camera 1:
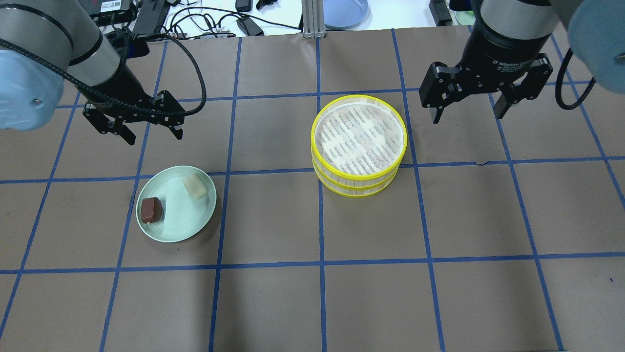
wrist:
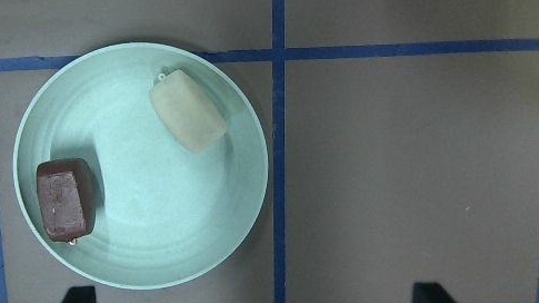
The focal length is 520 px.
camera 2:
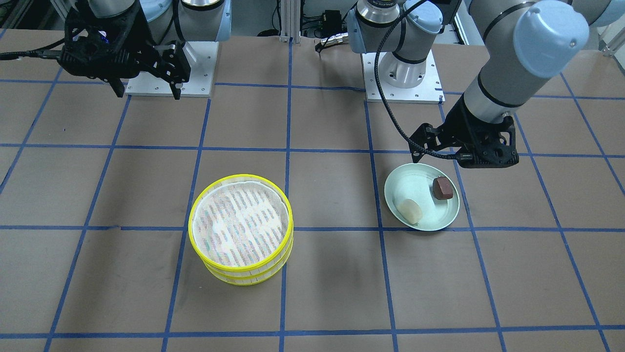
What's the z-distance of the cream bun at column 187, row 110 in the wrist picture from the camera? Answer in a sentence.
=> It's about 390 millimetres away.
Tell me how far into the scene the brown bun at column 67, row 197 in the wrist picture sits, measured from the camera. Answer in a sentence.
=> The brown bun at column 67, row 197 in the wrist picture sits about 388 millimetres away.
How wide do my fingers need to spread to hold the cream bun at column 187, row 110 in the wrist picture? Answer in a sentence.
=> I'd put it at 41 millimetres.
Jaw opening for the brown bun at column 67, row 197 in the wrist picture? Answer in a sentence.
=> My estimate is 43 millimetres.
